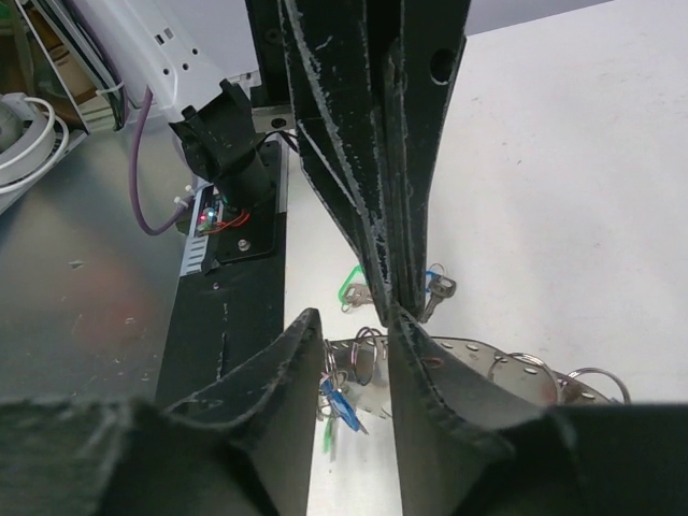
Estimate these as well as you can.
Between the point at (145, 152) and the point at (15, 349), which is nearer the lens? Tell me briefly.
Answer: Going with the point at (15, 349).
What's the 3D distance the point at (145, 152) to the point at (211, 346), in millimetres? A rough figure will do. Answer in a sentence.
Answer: It comes to 389 millimetres.
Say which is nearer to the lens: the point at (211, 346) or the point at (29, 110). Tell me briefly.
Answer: Going with the point at (211, 346).
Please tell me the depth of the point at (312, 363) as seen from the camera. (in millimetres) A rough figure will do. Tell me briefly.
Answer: 114 millimetres.
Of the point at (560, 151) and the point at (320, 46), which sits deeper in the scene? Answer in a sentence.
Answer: That would be the point at (560, 151).
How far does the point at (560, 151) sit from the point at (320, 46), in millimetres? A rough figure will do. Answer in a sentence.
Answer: I'd say 459 millimetres.
